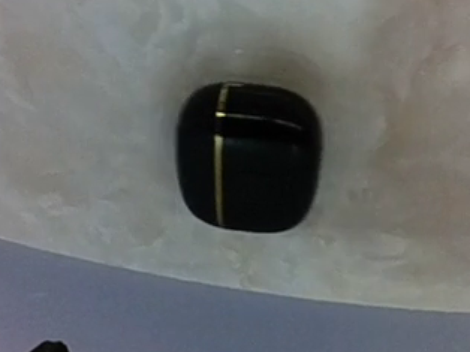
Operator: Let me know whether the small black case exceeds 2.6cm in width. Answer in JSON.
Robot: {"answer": true}
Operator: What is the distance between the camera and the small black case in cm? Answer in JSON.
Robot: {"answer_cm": 14.4}
